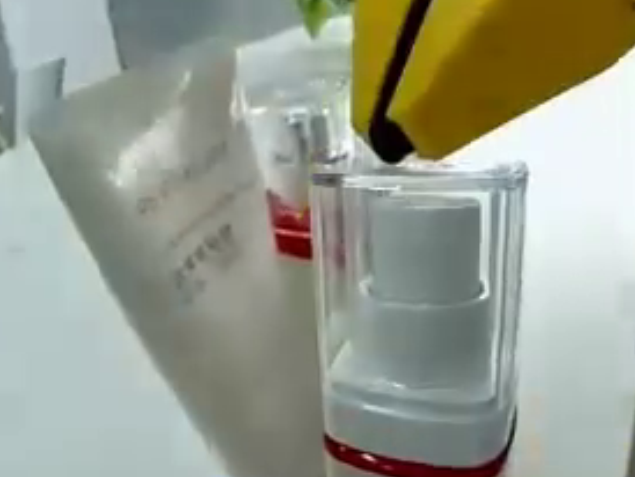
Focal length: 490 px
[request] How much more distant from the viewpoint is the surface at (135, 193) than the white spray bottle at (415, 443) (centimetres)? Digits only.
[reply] 3.0
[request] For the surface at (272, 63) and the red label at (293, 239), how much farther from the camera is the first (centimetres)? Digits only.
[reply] 95.6
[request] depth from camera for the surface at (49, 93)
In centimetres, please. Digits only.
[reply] 168.2
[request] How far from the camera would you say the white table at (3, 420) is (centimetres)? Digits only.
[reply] 26.6
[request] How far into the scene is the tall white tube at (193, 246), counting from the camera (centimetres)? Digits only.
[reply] 10.8
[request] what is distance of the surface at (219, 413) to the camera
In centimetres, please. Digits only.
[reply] 12.4
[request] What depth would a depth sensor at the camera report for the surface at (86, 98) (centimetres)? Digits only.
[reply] 8.3
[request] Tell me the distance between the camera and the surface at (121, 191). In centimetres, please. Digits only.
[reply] 9.1
